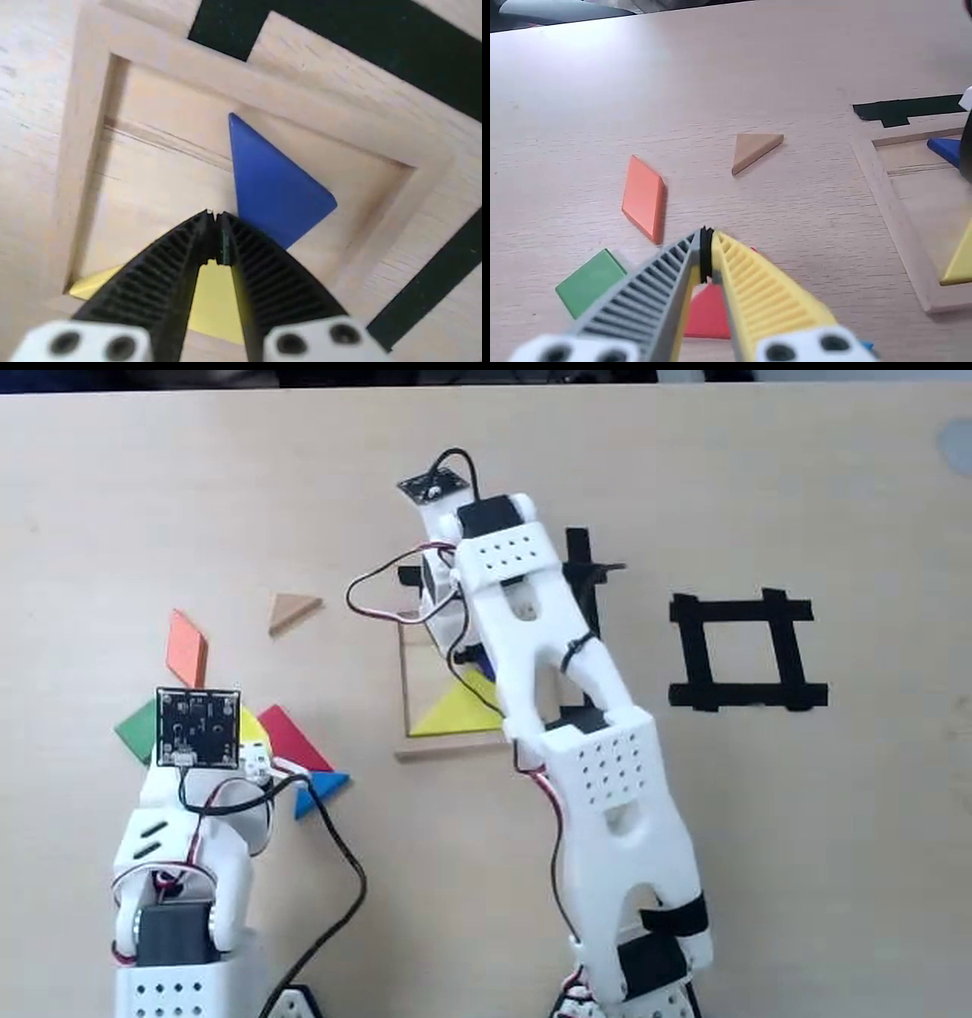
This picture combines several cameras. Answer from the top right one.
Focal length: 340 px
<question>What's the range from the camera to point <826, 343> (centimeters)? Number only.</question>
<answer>7.5</answer>
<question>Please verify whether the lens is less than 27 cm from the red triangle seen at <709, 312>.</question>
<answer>Yep</answer>
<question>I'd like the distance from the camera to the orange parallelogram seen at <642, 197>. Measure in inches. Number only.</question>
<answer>9.0</answer>
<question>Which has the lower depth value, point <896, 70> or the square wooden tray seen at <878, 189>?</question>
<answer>square wooden tray seen at <878, 189></answer>
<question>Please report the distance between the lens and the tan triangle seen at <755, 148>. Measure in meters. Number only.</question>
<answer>0.247</answer>
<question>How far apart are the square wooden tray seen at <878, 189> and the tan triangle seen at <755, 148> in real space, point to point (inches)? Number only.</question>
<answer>3.4</answer>
